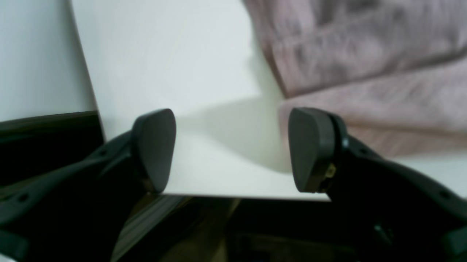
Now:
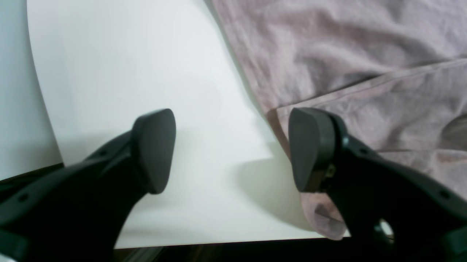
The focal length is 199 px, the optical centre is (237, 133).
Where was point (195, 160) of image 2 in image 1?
[229, 110]
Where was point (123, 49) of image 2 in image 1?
out of view
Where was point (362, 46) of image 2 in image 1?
out of view
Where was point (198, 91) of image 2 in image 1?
[241, 36]
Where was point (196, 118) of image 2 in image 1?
[235, 66]
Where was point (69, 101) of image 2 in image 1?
[103, 43]
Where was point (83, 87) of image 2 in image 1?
[118, 29]
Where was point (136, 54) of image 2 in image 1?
out of view
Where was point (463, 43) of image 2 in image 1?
out of view
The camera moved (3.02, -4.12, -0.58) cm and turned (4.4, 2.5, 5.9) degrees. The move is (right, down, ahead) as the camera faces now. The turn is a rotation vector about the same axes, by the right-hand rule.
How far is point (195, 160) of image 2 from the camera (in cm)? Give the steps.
Match in image 1: (229, 110)
Lens distortion: small
Corrected for the turn = (229, 110) rotated by (-4.4, -2.5, -5.9) degrees = (219, 127)
Shift in y = 127 − 160 = -33 px
Pixels from centre = 127 − 133 = -6 px
Depth = (focal length × move down − pixels from centre × move ahead) ÷ shift = (199 × (-4.12) − (-6) × (-0.58)) ÷ (-33) = (-819.88 − 3.48) ÷ (-33) = -823.36 ÷ (-33) = 25.0 cm
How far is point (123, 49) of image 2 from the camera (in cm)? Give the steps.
Match in image 1: out of view, so can't triangulate
Depth ≈ 26.1 cm
